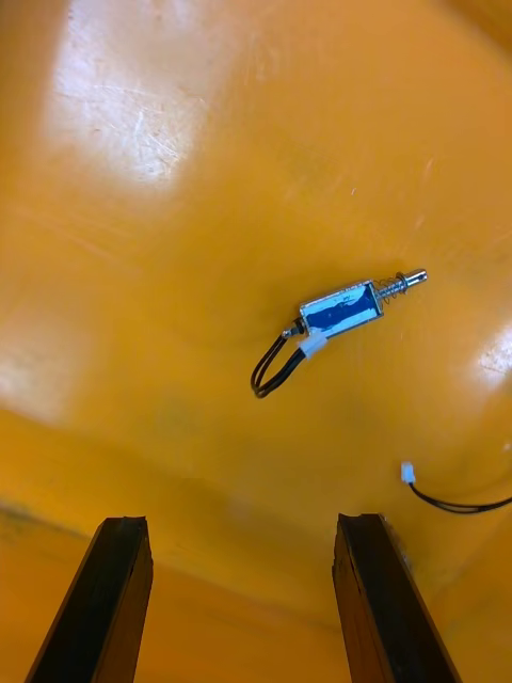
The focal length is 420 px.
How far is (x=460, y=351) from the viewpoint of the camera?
186 millimetres

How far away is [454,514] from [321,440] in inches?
3.49

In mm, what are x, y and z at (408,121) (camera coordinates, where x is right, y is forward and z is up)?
(60, 154, 78)

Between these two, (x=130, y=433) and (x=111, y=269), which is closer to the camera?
(x=111, y=269)

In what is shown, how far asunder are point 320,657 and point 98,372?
0.190m

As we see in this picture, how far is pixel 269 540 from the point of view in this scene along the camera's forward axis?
0.213 metres

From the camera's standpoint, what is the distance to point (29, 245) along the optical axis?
0.158 metres

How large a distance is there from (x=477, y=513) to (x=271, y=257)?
0.571 feet

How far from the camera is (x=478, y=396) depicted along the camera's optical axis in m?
0.194

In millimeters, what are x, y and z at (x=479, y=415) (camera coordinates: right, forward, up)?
(111, 197, -40)

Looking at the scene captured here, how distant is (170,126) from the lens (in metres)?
0.148

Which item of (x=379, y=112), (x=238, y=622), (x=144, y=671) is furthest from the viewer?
(x=238, y=622)

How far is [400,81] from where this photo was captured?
0.490 ft

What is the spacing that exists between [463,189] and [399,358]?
0.073 m

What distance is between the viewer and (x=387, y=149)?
0.513 feet

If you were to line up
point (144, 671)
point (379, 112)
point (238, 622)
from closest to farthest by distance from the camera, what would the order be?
point (379, 112), point (144, 671), point (238, 622)

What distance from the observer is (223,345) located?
0.177 metres

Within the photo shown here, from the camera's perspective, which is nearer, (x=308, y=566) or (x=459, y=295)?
(x=459, y=295)

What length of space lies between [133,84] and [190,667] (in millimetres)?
236

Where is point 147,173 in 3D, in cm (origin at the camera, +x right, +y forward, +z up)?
(-3.6, 15.3, 5.8)

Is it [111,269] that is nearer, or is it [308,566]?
[111,269]

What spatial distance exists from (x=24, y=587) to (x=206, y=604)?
8.8 centimetres

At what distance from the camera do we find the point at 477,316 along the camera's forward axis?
0.181 metres
